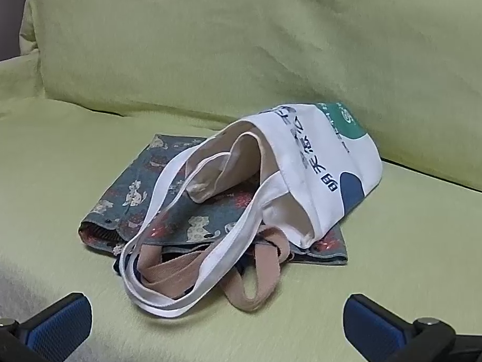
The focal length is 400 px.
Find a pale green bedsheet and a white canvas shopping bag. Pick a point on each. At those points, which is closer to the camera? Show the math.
Pale green bedsheet: at (475, 260), depth: about 47.2 cm
White canvas shopping bag: at (317, 163), depth: about 52.9 cm
Depths: 47.2 < 52.9
Closer: pale green bedsheet
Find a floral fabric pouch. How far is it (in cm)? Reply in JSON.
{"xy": [190, 226], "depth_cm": 48.3}
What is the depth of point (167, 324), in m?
0.400
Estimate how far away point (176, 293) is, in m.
0.414
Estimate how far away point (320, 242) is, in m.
0.475
